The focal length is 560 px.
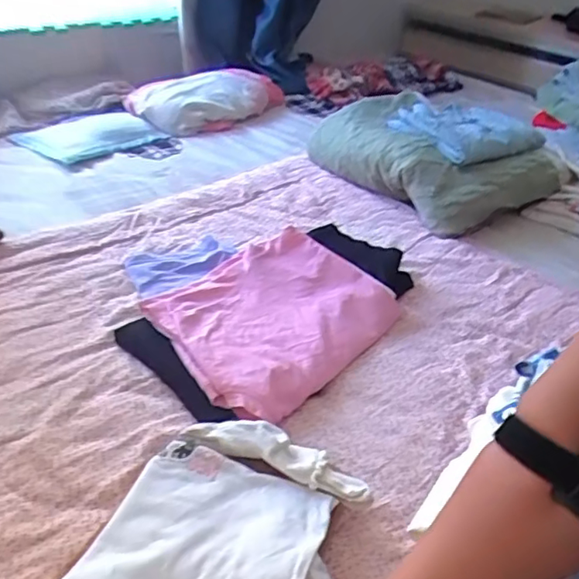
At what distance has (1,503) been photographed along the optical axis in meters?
0.58

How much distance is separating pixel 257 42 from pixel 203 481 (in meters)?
1.60

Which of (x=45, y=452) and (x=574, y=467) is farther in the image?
(x=45, y=452)

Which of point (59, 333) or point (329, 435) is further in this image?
point (59, 333)

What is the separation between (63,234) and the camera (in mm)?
1033

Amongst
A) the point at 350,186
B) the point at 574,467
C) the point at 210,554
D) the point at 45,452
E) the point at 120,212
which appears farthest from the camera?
the point at 350,186

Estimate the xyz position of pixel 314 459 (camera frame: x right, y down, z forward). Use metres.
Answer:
(0.027, 0.183, 0.603)

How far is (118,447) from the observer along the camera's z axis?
2.151 ft

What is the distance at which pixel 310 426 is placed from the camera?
713 millimetres

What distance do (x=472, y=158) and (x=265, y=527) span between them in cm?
90.5

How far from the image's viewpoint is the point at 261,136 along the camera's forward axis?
1.66 meters

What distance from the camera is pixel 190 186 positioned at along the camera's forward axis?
1.29 meters

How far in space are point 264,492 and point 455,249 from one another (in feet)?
2.28

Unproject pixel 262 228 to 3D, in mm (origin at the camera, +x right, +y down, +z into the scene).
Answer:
(-56, -125, 1149)

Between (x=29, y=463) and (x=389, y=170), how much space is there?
0.88 meters

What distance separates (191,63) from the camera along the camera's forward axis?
6.753 ft

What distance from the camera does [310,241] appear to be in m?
0.98

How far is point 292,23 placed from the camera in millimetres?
1914

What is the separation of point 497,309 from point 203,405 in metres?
0.54

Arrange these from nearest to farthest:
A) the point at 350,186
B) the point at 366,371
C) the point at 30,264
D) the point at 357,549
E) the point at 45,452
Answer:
1. the point at 357,549
2. the point at 45,452
3. the point at 366,371
4. the point at 30,264
5. the point at 350,186

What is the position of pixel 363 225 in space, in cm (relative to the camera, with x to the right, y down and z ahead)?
(15.7, -13.6, 119.2)

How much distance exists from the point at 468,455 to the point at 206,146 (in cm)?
121.6

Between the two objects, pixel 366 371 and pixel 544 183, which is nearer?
pixel 366 371
